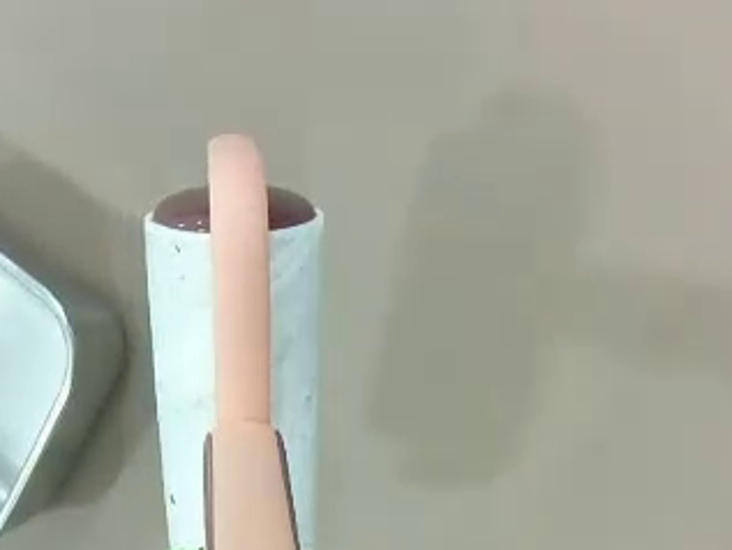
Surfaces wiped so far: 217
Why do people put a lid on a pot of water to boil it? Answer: The lid traps heat, so the water boils sooner.
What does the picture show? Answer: A white roller with a pinkish handle on a plain grey surface, with part of a shiny metal-looking container at the left and soft shadows around.
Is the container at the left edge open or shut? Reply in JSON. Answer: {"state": "open"}
In this picture, how far from the camera is the roller at (234, 375) in cm? Answer: 17.1 centimeters.
Which is closest to the camera between the spot at (21, 481) and the spot at (204, 95)? Answer: The spot at (21, 481).
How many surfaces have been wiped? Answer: 217 surfaces
